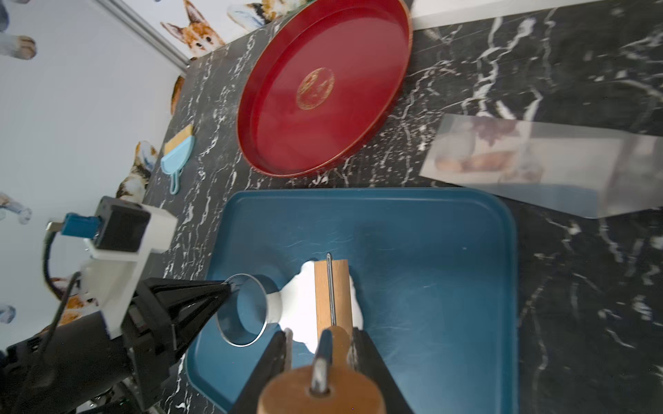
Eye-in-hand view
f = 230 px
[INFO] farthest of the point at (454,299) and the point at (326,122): The point at (326,122)
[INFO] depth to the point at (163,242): 20 cm
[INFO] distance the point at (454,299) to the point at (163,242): 26 cm
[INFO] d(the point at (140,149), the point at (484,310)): 84 cm
